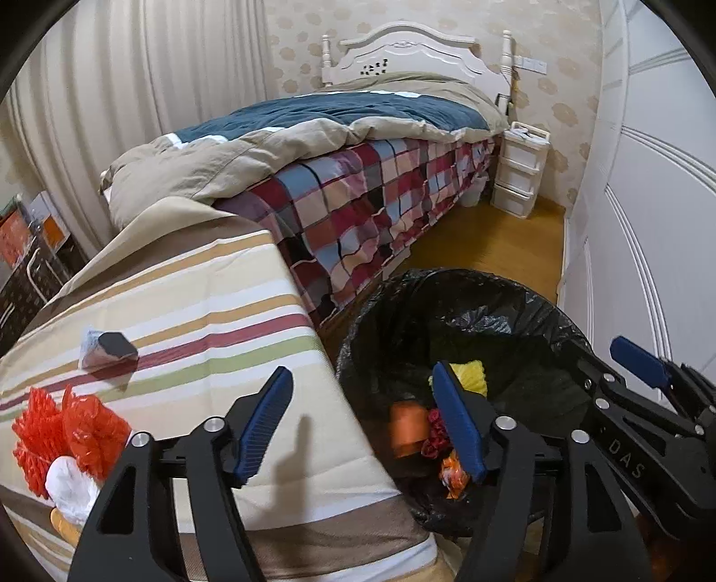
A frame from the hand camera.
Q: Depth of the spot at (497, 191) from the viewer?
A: Estimated at 146.9 cm.
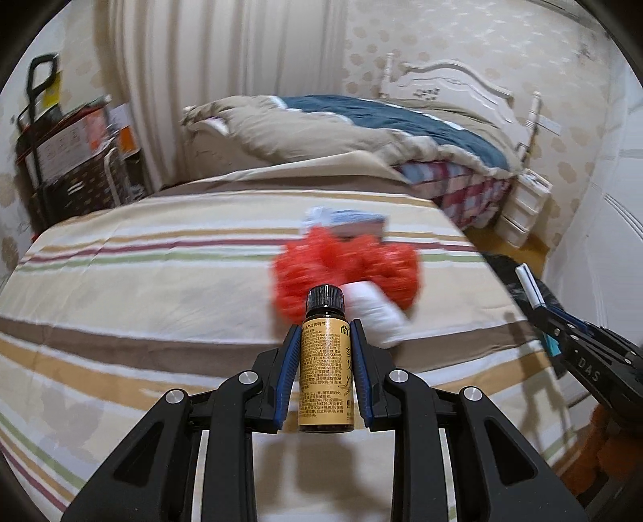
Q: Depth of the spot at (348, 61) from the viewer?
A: Estimated at 186.1 cm.
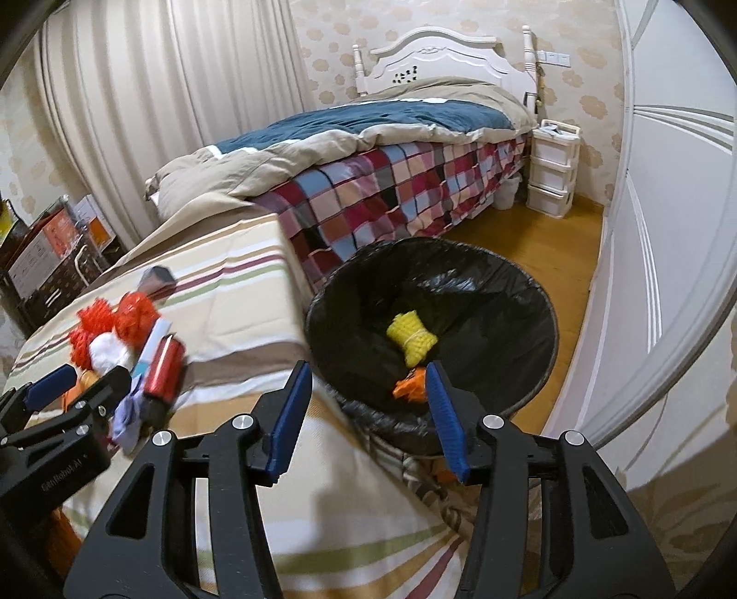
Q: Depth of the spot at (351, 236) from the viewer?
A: Estimated at 66.8 cm.
